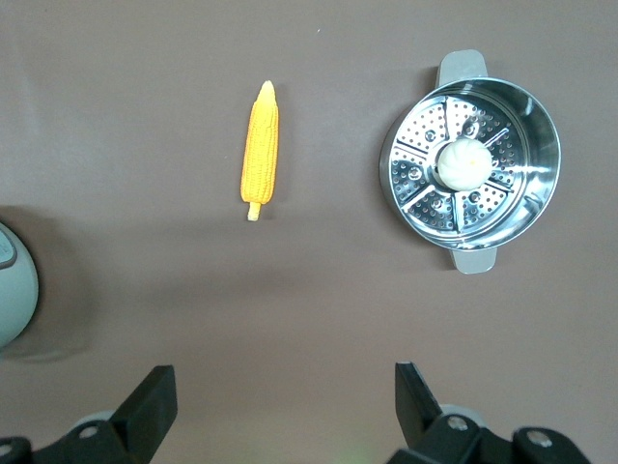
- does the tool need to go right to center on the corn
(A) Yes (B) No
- (B)
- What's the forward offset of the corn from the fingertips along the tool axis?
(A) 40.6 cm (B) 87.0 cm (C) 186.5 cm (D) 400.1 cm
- (A)
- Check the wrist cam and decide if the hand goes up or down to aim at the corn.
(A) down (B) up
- (B)
